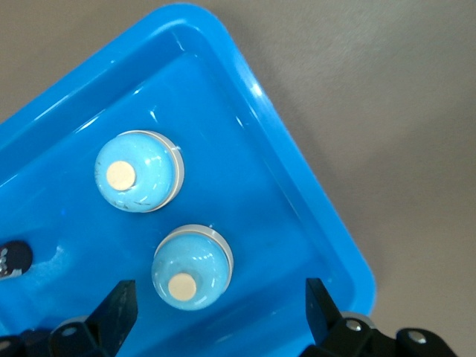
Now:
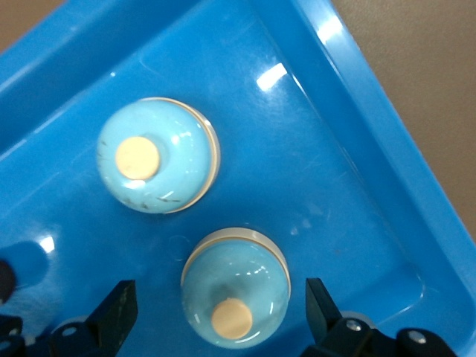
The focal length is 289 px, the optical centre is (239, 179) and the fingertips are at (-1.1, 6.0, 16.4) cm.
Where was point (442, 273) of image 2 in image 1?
[336, 262]
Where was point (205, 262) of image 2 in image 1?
[168, 248]
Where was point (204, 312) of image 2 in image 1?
[165, 281]
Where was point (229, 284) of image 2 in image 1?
[183, 263]
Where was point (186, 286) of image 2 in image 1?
[154, 265]
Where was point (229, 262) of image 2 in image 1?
[184, 249]
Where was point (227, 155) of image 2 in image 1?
[189, 171]
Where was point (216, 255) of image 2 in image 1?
[175, 243]
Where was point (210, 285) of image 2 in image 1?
[169, 264]
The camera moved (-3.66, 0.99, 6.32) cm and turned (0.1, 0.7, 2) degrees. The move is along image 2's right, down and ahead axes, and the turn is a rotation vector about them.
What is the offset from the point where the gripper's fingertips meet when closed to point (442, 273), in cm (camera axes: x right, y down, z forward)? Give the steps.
Same point in image 1: (336, 262)
Lens distortion: small
Corrected for the turn = (336, 262) rotated by (-0.1, -0.7, -2) degrees = (335, 259)
Parallax in x = 335 - 442 = -107 px
Pixels from centre = 335 - 239 = 96 px
Depth = (focal length * move right - pixels from centre * move ahead) / parallax = (289 * (-3.66) - 96 * 6.32) / (-107) = (-1057.74 - 606.72) / (-107) = -1664.46 / (-107) = 15.6 cm
Right of the camera = (x - centre x) * depth / focal length = (442 - 239) * 15.6 / 289 = 11.0 cm
Down from the camera = (y - centre y) * depth / focal length = (273 - 179) * 15.6 / 289 = 5.1 cm
From the fingertips = (right, down, depth) - fingertips = (11.0, 5.1, 15.6) - (-1.1, 6.0, 16.4) = (12.1, -0.9, -0.8) cm
Between the fingers? no
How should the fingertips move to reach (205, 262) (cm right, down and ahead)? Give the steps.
Same point in image 1: (168, 248)
Lens distortion: small
Corrected for the turn = (168, 248) rotated by (-0.1, -0.7, -2) degrees = (167, 251)
Parallax in x = 167 - 205 = -38 px
Pixels from centre = 167 - 239 = -72 px
Depth = (focal length * move right - pixels from centre * move ahead) / parallax = (289 * (-3.66) - (-72) * 6.32) / (-38) = (-1057.74 - (-455.04)) / (-38) = -602.7 / (-38) = 15.9 cm
Right of the camera = (x - centre x) * depth / focal length = (205 - 239) * 15.9 / 289 = -1.9 cm
Down from the camera = (y - centre y) * depth / focal length = (262 - 179) * 15.9 / 289 = 4.6 cm
From the fingertips = (right, down, depth) - fingertips = (-1.9, 4.6, 15.9) - (-1.1, 6.0, 16.4) = (-0.8, -1.4, -0.5) cm
Between the fingers? maybe
